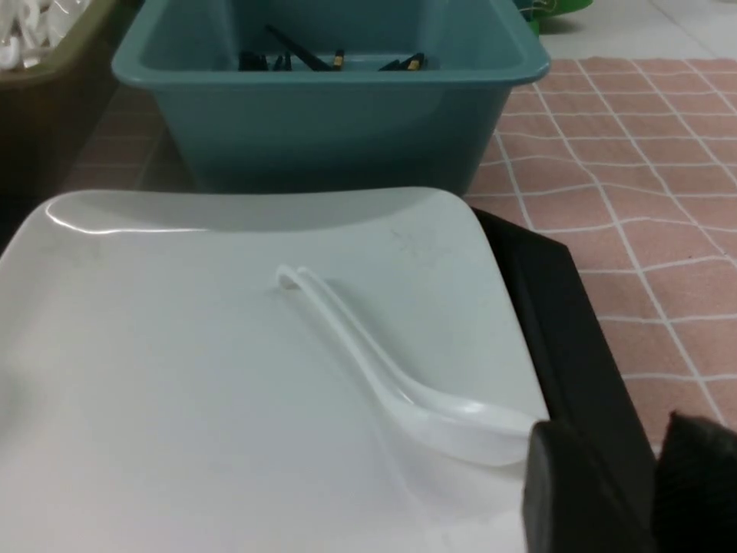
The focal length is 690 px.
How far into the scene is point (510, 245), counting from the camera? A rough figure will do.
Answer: Approximately 35 cm
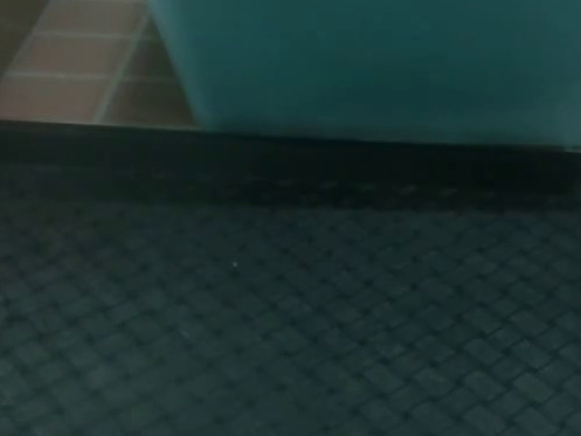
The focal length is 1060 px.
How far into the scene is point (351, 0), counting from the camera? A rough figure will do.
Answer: Approximately 37 cm
